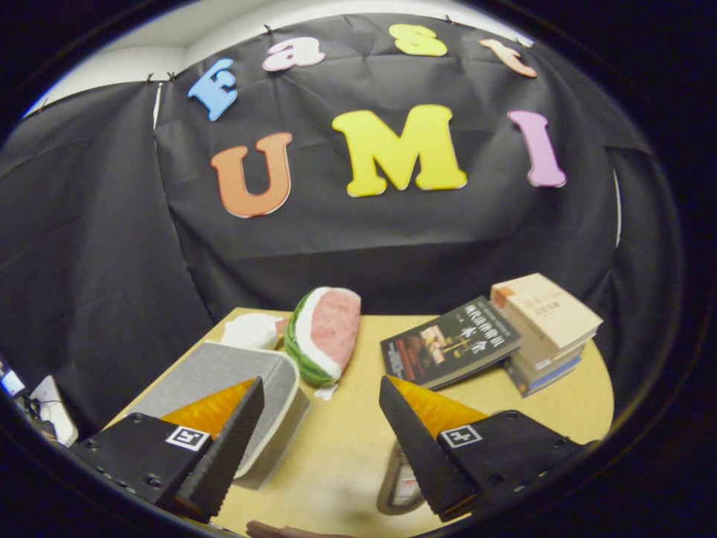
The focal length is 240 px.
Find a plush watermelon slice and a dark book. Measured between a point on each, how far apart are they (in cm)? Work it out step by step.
Plush watermelon slice: at (326, 318), depth ≈ 48.9 cm
Dark book: at (452, 346), depth ≈ 38.7 cm
Offset in the image plane ≈ 24.1 cm
Depth offset = 48.9 - 38.7 = 10.2 cm
Total distance = sqrt(offset in the image plane^2 + depth offset^2) = sqrt(24.1^2 + 10.2^2) = 26.2 cm
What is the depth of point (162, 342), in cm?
82.5
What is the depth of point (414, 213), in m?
0.64
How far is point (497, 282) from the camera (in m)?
0.63
